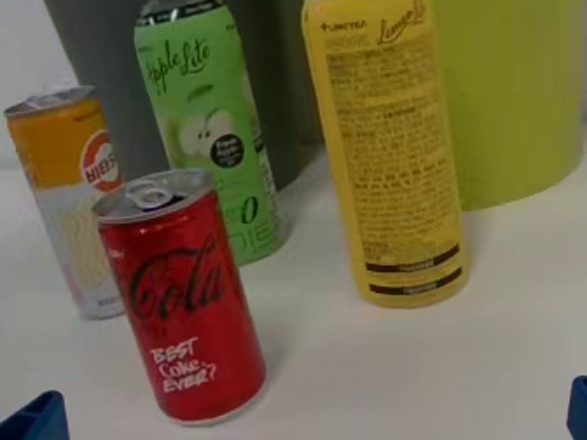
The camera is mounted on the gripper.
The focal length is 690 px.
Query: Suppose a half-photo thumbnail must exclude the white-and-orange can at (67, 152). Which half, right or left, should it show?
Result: right
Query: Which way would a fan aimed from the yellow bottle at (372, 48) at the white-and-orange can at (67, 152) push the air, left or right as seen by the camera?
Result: left
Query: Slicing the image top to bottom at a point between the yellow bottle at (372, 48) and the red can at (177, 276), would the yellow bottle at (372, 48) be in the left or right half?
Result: right
